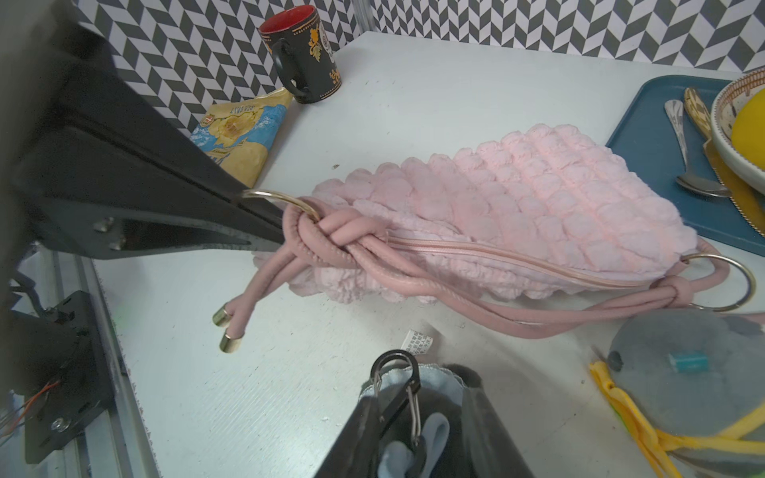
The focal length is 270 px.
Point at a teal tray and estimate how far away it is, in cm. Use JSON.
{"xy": [644, 140], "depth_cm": 29.1}
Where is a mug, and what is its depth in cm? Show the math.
Pixel: (293, 35)
Opposite edges: (276, 67), (329, 43)
Apparent size = √((329 - 276)² + (67 - 43)²) = 58 px
Physical size ≈ 9.7 cm
Depth = focal length × physical size / apparent size = 270 × 9.7 / 58 = 45.2 cm
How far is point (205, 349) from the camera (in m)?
0.26
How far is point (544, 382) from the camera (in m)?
0.19
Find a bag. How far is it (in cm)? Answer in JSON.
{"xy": [535, 218], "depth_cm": 18.4}
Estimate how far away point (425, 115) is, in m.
0.40
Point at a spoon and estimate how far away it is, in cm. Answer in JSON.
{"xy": [694, 183], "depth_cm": 24.1}
